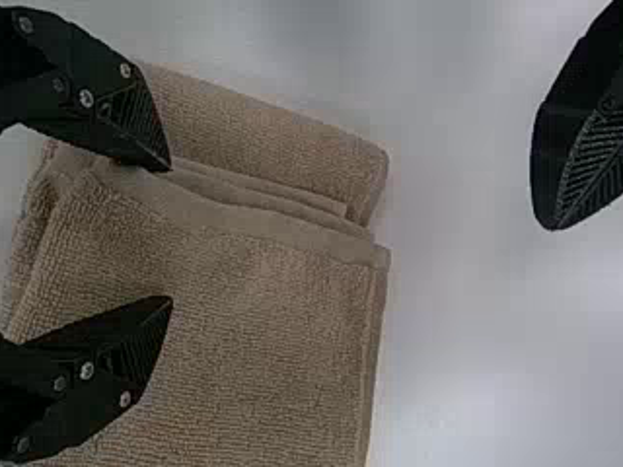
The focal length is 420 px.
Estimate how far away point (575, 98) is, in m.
0.179
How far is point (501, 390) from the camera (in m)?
0.325
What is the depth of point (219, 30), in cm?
24.9
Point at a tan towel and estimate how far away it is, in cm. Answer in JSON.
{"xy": [230, 131], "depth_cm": 23.1}
